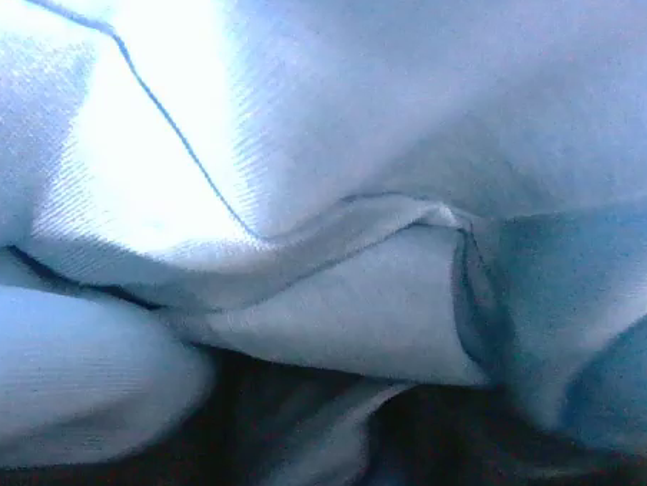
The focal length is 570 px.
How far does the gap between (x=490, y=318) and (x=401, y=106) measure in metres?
0.030

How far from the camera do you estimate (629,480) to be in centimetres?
3.8

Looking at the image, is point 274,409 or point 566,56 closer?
point 566,56

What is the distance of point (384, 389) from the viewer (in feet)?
0.255

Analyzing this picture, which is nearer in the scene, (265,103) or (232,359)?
(265,103)

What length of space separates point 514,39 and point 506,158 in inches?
0.51

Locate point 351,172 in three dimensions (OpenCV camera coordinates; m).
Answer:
(0.003, -0.008, 0.065)

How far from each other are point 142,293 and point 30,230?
15 mm

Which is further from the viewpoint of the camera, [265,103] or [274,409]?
[274,409]

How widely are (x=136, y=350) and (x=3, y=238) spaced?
0.020m

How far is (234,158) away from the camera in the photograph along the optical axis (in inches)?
2.50

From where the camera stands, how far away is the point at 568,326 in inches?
2.61

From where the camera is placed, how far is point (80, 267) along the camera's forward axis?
67 millimetres

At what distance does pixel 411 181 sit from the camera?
6.7 centimetres

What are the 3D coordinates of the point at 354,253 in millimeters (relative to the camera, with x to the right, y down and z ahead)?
(4, 1, 70)

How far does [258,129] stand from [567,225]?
3.9 centimetres

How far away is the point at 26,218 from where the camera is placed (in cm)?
6.4

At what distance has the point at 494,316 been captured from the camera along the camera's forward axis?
7.2cm

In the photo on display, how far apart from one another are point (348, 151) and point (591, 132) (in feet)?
0.095

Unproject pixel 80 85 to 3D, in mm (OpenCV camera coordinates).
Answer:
(-26, -17, 62)

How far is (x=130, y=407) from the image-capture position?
6.8 cm
